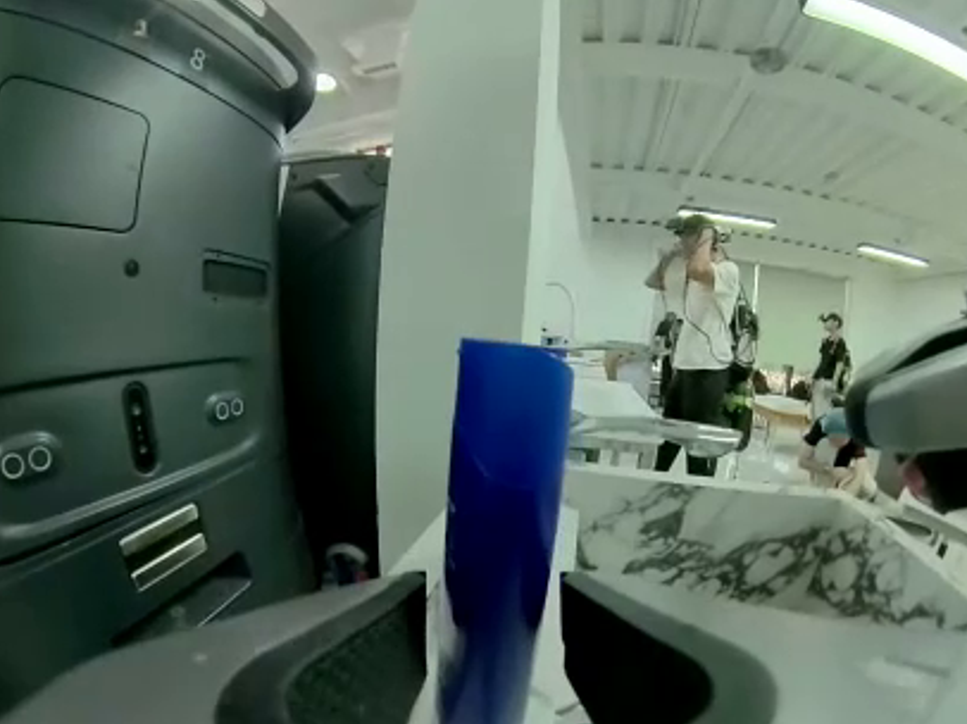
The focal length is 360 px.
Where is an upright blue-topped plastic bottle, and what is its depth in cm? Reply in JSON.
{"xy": [508, 508], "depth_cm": 9.4}
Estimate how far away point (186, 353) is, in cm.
32.3
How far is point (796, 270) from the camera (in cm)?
363.4
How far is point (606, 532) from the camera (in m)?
0.40
